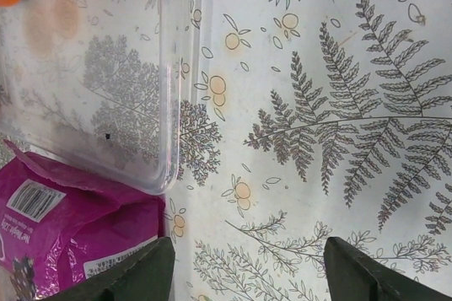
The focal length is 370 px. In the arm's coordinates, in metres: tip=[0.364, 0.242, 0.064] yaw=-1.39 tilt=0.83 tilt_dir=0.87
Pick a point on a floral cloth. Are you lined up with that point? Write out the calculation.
Floral cloth: at (392, 115)
Where the gripper would land if lowered vertically: (306, 212)
Error right in the picture ≈ 0.039 m
Error up in the picture ≈ 0.051 m
Picture right, in the arm's axes = (cos(yaw), sin(yaw)) = (cos(-1.39), sin(-1.39)) = (0.180, -0.984)
Picture up, in the arm's axes = (-sin(yaw), cos(yaw)) = (0.984, 0.180)
Move = error right × picture right + error up × picture up = 0.039 × (0.180, -0.984) + 0.051 × (0.984, 0.180) = (0.057, -0.029) m
Goal = tip + move = (0.364, 0.242) + (0.057, -0.029) = (0.421, 0.213) m
Length of the move = √(0.057² + (-0.029)²) = 0.064 m
Lined up (within 0.02 m)? 0.064 ≥ 0.02, so no
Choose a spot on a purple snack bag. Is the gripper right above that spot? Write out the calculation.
Purple snack bag: at (69, 221)
Where the gripper would land if lowered vertically: (306, 212)
Error right in the picture ≈ -0.117 m
Error up in the picture ≈ -0.009 m
Picture right, in the arm's axes = (cos(yaw), sin(yaw)) = (cos(-1.39), sin(-1.39)) = (0.180, -0.984)
Picture up, in the arm's axes = (-sin(yaw), cos(yaw)) = (0.984, 0.180)
Move = error right × picture right + error up × picture up = -0.117 × (0.180, -0.984) + (-0.009) × (0.984, 0.180) = (-0.030, 0.114) m
Goal = tip + move = (0.364, 0.242) + (-0.030, 0.114) = (0.334, 0.356) m
Length of the move = √((-0.030)² + 0.114²) = 0.118 m
Lined up (within 0.02 m)? 0.118 ≥ 0.02, so no
